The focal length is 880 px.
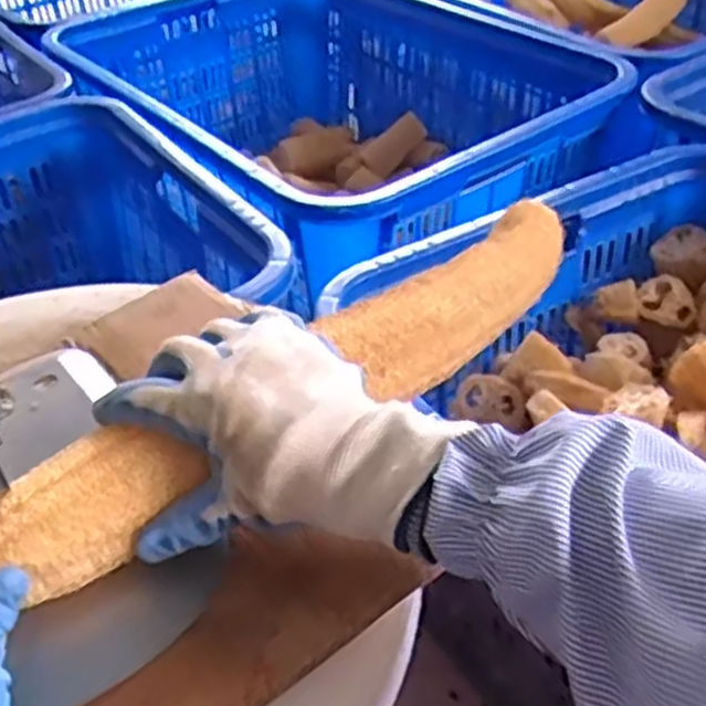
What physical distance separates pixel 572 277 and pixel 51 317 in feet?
2.010

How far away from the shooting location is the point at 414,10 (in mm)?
1537

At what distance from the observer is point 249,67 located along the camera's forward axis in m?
1.789

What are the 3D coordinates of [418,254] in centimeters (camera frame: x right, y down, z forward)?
(6.7, -10.1, 90.2)

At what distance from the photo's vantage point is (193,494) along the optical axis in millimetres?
421

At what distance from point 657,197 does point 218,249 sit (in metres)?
0.521

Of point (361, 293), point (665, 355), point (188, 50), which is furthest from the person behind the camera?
point (188, 50)

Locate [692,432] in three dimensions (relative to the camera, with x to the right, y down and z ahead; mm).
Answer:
(300, 70, 790)

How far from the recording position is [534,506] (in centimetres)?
35.3

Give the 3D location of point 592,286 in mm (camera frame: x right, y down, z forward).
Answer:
(283, -79, 1050)

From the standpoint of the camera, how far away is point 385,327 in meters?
0.493

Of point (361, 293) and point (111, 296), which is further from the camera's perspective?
point (361, 293)

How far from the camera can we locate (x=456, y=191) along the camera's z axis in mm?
1104

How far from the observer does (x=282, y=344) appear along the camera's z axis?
0.430 m

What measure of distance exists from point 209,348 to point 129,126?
0.786 metres

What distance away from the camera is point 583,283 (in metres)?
1.043

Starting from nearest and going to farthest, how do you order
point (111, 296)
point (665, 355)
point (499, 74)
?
point (111, 296) < point (665, 355) < point (499, 74)

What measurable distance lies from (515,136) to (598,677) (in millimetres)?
892

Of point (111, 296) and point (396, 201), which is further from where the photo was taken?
point (396, 201)

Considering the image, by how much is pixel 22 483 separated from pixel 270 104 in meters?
1.561

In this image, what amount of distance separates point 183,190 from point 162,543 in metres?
0.682

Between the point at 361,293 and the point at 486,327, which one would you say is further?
the point at 361,293

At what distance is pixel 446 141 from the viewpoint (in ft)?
5.352
